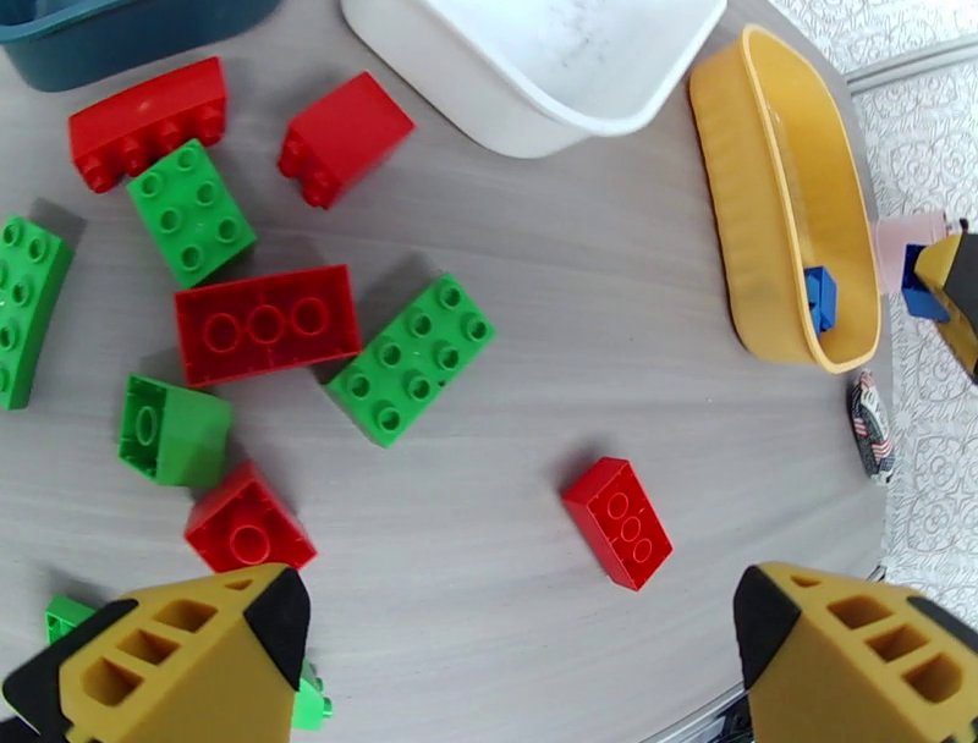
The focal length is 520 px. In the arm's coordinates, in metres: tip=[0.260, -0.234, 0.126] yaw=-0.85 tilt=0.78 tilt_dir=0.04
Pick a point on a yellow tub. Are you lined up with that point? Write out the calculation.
Yellow tub: at (789, 207)
Where the gripper would land if it went straight down: (349, 510)
Gap right in the image ≈ 0.211 m
Gap up in the image ≈ 0.150 m
Image right, in the arm's axes = (cos(yaw), sin(yaw)) = (cos(-0.85), sin(-0.85)) = (0.660, -0.751)
Image up, in the arm's axes = (-sin(yaw), cos(yaw)) = (0.751, 0.660)
Move = gap right · image right + gap up · image up = 0.211 · (0.660, -0.751) + 0.150 · (0.751, 0.660) = (0.252, -0.059) m
New position = tip + move = (0.260, -0.234) + (0.252, -0.059) = (0.512, -0.293) m
Length of the move = √(0.252² + (-0.059)²) = 0.259 m
Lined up (within 0.02 m)? 0.259 ≥ 0.02, so no
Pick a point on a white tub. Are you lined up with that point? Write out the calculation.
White tub: at (578, 53)
Where the gripper would land if it went straight down: (349, 510)
Gap right in the image ≈ 0.113 m
Gap up in the image ≈ 0.243 m
Image right, in the arm's axes = (cos(yaw), sin(yaw)) = (cos(-0.85), sin(-0.85)) = (0.660, -0.751)
Image up, in the arm's axes = (-sin(yaw), cos(yaw)) = (0.751, 0.660)
Move = gap right · image right + gap up · image up = 0.113 · (0.660, -0.751) + 0.243 · (0.751, 0.660) = (0.257, 0.076) m
New position = tip + move = (0.260, -0.234) + (0.257, 0.076) = (0.517, -0.158) m
Length of the move = √(0.257² + 0.076²) = 0.268 m
Lined up (within 0.02 m)? 0.268 ≥ 0.02, so no
